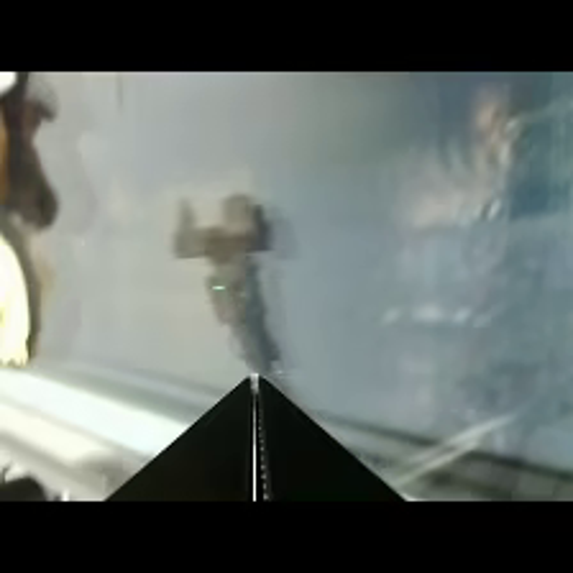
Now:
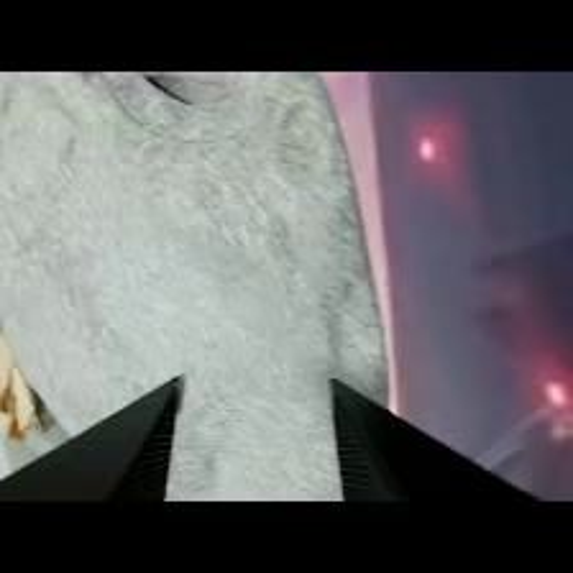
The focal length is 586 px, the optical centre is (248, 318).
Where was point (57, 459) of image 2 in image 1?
on the gripper
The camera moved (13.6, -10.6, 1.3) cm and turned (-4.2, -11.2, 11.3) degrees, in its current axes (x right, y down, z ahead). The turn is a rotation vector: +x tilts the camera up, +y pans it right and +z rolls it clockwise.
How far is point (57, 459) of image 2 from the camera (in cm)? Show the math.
Same point in image 1: it moves with the camera, so can't triangulate
Depth ≈ 15.7 cm
